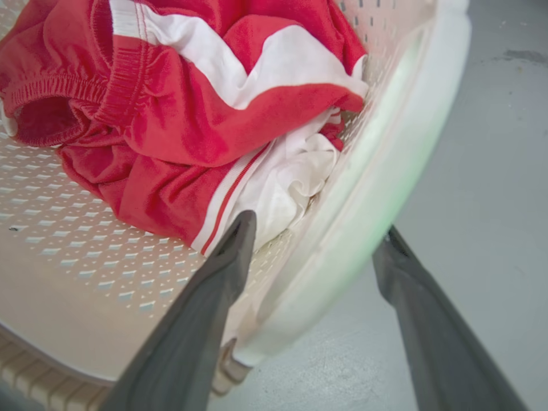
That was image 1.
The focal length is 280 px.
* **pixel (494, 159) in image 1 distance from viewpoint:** 207 mm
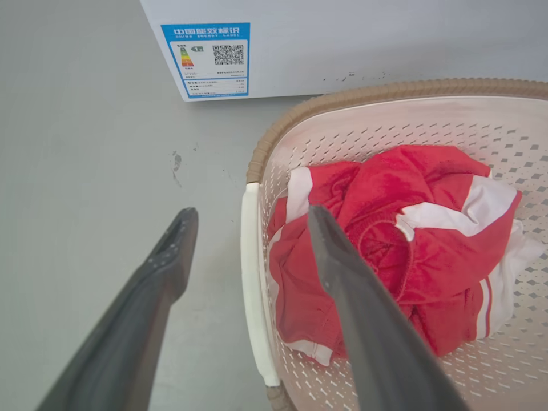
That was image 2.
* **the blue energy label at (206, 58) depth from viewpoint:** 260 mm
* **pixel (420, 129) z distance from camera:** 265 mm
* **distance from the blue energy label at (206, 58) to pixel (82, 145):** 225 mm
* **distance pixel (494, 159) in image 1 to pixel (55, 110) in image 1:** 344 mm
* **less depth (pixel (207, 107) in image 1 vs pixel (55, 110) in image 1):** pixel (207, 107) in image 1
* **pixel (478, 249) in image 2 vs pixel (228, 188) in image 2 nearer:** pixel (478, 249) in image 2
